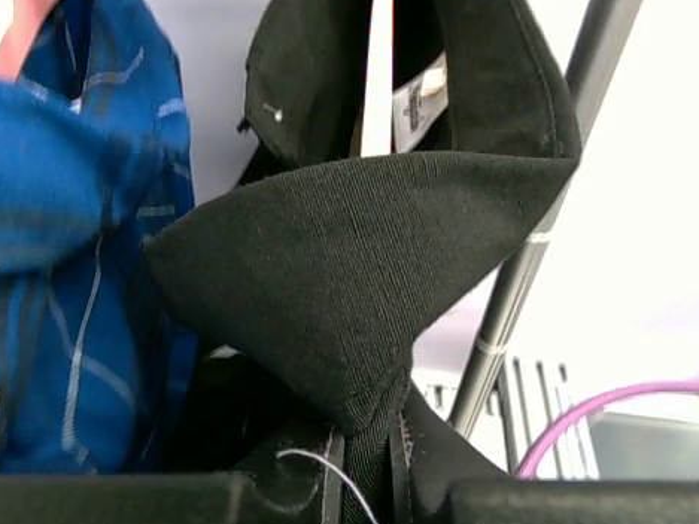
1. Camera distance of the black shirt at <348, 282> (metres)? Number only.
0.092
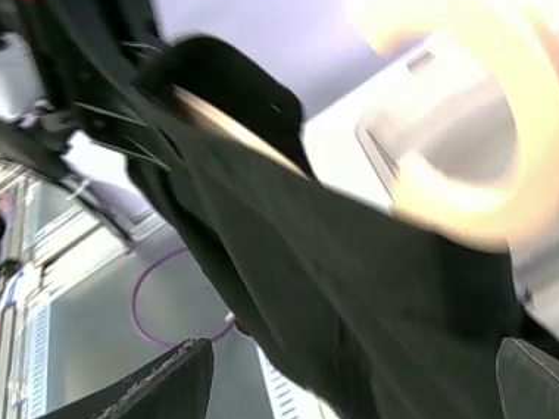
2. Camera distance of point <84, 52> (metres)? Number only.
0.312
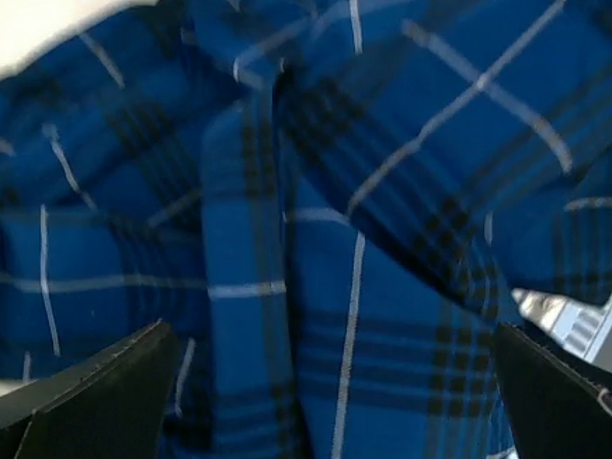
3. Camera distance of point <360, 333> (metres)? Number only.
0.236
